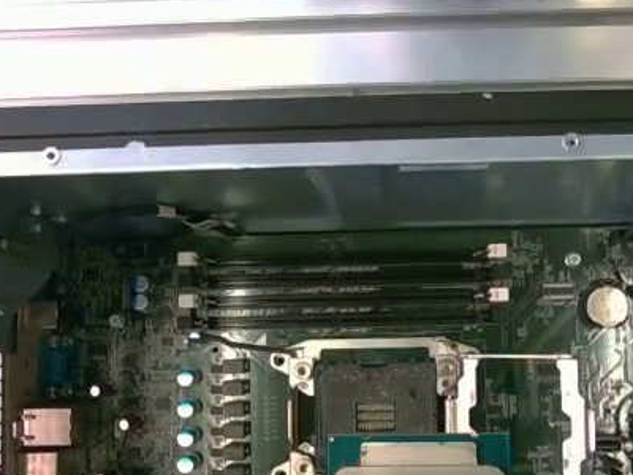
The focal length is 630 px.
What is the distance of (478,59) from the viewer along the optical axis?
0.346m

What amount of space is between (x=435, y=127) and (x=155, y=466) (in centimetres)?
22.9

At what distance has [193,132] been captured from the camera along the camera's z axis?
0.174 metres

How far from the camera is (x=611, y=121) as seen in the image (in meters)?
0.160

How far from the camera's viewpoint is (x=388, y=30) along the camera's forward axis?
13.97 inches

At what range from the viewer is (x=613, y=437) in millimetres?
274

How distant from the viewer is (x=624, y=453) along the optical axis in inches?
11.10

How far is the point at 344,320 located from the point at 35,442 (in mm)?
151

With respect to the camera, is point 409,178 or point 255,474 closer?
point 409,178

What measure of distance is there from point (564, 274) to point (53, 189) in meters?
0.228

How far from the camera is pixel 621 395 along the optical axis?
0.942 feet

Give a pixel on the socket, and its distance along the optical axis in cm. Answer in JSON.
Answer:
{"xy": [374, 396], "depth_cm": 29.9}

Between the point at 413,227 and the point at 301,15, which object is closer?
the point at 413,227

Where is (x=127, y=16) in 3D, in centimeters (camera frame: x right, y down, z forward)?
(-10.5, -12.3, 37.4)

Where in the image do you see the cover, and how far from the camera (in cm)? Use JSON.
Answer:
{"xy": [467, 393], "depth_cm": 28.8}

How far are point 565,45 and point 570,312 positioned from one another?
150mm

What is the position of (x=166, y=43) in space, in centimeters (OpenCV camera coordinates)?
(-8.2, -10.7, 36.8)

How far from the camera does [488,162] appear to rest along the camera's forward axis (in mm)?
165

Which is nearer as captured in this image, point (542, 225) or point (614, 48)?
point (542, 225)
